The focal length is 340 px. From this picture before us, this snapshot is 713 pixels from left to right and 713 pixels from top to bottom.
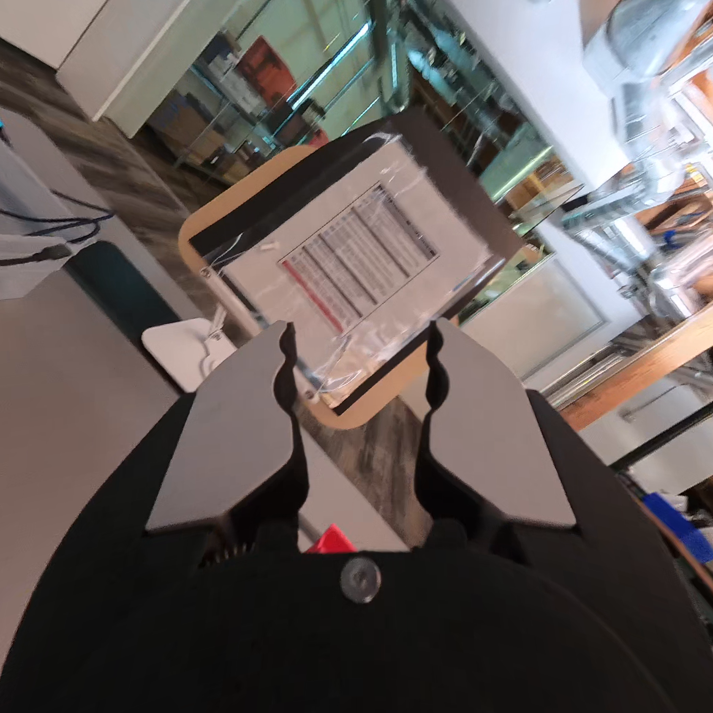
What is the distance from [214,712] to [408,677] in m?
0.023

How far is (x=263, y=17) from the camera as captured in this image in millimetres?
3329

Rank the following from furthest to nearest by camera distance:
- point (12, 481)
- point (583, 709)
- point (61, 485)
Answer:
point (61, 485) > point (12, 481) > point (583, 709)

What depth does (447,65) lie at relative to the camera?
3.502 metres

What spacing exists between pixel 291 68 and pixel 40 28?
280.6cm

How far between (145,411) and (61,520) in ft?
0.449

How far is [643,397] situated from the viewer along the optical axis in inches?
173.99

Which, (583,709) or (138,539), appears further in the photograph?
(138,539)

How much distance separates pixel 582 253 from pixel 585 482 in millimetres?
4378

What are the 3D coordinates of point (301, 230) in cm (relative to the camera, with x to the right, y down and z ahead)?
(-6.9, -16.4, 43.4)

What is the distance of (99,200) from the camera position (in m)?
0.584

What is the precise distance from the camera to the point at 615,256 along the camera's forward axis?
3.062 metres

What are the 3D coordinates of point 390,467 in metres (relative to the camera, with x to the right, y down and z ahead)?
(0.276, 0.848, 2.681)

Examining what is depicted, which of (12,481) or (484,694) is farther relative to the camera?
(12,481)

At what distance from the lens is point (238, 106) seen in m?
2.946

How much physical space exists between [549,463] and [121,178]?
3.038m

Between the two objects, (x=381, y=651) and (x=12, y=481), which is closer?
(x=381, y=651)

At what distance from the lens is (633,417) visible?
4476 mm

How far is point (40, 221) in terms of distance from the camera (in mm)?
338

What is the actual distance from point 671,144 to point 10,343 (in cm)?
313.4

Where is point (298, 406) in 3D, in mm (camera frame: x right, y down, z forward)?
(-355, 302, 2178)

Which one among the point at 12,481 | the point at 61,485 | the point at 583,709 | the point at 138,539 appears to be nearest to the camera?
the point at 583,709

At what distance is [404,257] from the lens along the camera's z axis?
17.54 inches
